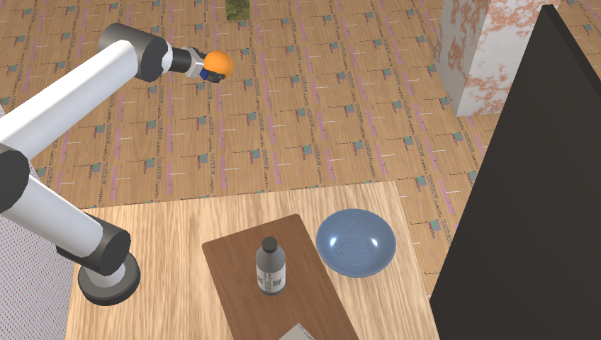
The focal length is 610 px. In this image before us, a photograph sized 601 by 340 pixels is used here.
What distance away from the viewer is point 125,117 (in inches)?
101.19

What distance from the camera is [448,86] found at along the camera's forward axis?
2.649 meters

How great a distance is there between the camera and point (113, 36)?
1.198 m

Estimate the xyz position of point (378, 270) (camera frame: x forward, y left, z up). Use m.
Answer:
(1.282, -0.163, -0.211)

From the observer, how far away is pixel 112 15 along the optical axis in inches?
118.07

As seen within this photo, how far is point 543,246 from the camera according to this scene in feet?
3.947

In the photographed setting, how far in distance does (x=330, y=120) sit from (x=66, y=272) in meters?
1.387

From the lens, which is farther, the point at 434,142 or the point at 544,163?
the point at 434,142

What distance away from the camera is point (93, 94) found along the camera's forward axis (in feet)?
3.424

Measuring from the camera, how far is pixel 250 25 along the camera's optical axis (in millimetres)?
2963

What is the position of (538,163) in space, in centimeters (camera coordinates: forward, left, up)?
(119.3, -46.7, 1.3)

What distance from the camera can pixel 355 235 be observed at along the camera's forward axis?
1369 millimetres

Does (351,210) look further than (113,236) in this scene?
Yes

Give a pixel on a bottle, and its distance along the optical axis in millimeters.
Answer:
(271,267), 1189 millimeters

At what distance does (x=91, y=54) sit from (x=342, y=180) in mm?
1341

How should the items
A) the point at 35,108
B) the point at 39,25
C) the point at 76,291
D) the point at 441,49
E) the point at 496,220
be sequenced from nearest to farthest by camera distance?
the point at 35,108
the point at 76,291
the point at 496,220
the point at 441,49
the point at 39,25

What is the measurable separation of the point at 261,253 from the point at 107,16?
2.206 m

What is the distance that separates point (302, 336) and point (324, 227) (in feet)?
0.837
